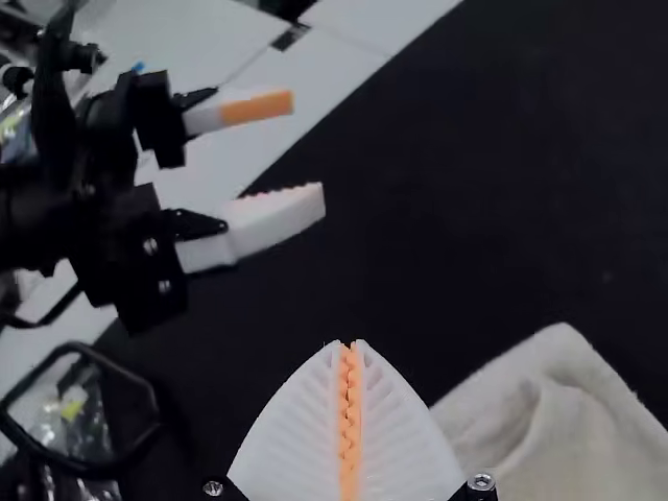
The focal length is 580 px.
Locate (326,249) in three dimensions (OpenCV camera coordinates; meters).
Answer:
(-0.010, -0.008, 0.373)

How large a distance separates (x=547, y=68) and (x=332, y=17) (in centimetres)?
31.9

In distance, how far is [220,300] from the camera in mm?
402

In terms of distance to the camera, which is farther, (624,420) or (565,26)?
(565,26)

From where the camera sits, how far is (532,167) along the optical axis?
319 mm

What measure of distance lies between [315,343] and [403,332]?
0.057m

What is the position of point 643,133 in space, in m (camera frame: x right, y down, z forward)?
(0.177, -0.076, 0.285)

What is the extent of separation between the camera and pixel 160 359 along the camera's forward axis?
403 millimetres

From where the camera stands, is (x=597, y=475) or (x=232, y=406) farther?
(x=232, y=406)

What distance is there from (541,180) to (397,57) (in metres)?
0.200

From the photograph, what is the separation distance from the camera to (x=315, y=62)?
54.3 centimetres

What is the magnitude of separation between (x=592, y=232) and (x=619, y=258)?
0.023 meters

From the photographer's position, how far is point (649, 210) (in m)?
0.262

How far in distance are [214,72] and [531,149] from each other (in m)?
0.488

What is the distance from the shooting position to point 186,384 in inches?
14.70

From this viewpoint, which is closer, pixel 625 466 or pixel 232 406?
pixel 625 466

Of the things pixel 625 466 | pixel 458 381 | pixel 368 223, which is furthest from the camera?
pixel 368 223

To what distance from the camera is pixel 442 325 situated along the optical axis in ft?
0.969

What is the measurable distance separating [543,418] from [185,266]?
0.151 meters

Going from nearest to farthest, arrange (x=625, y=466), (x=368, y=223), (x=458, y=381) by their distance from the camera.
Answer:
(x=625, y=466) → (x=458, y=381) → (x=368, y=223)

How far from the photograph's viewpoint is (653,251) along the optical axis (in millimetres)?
251

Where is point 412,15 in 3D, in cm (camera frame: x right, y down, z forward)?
(6.8, -23.9, 50.3)

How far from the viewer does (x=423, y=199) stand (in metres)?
0.351
